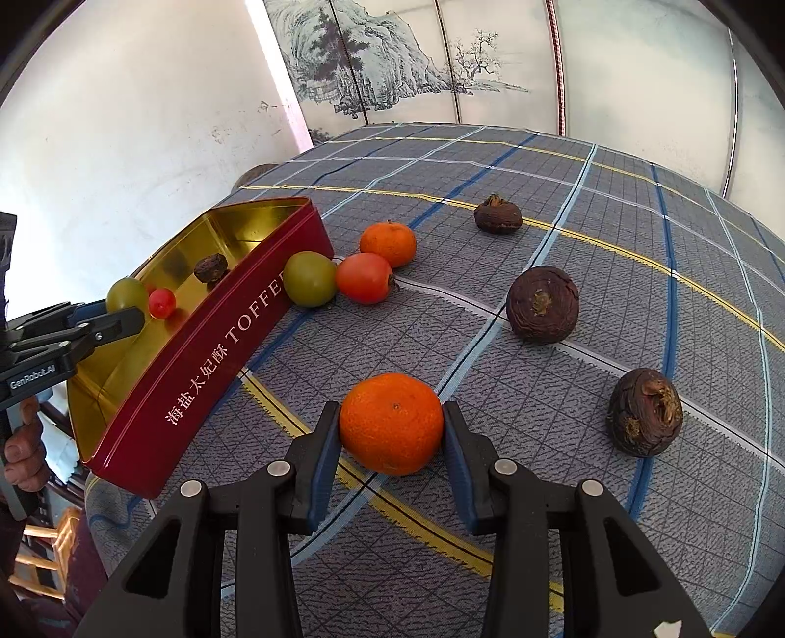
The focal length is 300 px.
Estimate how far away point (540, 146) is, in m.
0.341
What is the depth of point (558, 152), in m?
0.319
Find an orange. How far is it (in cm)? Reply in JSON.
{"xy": [391, 422], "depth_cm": 10.0}
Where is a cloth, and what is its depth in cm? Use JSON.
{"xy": [593, 434], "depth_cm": 10.5}
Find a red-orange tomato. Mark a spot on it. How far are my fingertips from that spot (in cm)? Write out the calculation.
Where the fingertips would meet: pixel (393, 417), depth ~ 12.9 cm
Red-orange tomato: pixel (366, 278), depth ~ 16.7 cm
Ahead = object depth - fingertip depth = 16.7 - 12.9 = 3.8 cm
Right of the fingertips ~ -1.5 cm
Down from the fingertips ~ -6.8 cm
Total distance = sqrt(ahead**2 + right**2 + down**2) = sqrt(3.8**2 + (-1.5)**2 + (-6.8)**2) = 7.9 cm
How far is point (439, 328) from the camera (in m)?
0.161
